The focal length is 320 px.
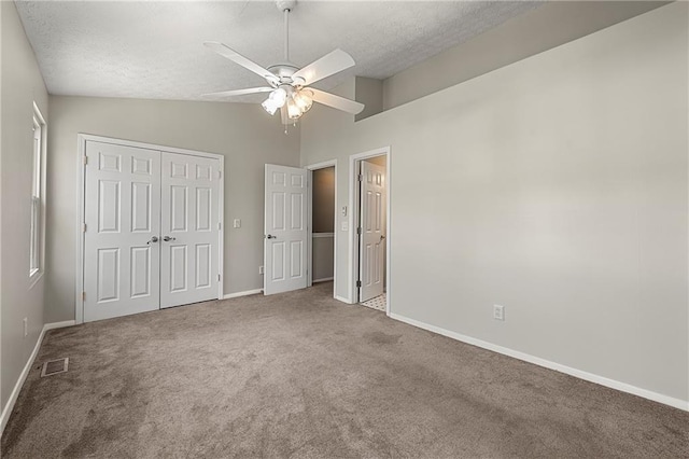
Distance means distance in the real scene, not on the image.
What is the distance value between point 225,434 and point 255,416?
0.20m

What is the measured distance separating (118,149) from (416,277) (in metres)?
3.72

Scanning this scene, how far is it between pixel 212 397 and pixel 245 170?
3410 millimetres

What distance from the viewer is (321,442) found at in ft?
5.52

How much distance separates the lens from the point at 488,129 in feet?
9.66

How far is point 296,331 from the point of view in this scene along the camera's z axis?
3.35 metres

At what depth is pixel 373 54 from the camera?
11.7ft

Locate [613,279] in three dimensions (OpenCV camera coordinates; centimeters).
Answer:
(189, 35, 227)

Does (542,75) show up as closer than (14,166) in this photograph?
No

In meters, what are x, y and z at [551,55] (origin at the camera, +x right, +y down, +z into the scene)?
(1.64, -1.38, 2.55)

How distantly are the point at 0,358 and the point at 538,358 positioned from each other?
11.9ft

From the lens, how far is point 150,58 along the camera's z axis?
9.70ft

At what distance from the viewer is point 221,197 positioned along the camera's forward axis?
4.56 meters

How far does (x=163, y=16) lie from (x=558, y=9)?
339 centimetres

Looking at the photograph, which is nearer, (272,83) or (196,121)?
(272,83)

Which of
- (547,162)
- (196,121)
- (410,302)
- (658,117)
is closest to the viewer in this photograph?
(658,117)

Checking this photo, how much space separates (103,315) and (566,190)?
4.78m

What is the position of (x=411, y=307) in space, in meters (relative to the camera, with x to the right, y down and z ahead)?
(0.76, 0.88, 3.64)

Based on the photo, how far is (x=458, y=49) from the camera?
12.2 ft

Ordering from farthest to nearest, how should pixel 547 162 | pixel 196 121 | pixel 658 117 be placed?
pixel 196 121 → pixel 547 162 → pixel 658 117

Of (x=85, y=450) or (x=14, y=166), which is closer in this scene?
(x=85, y=450)

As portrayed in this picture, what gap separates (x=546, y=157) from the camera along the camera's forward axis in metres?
2.59

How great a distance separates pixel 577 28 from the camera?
2.88 meters
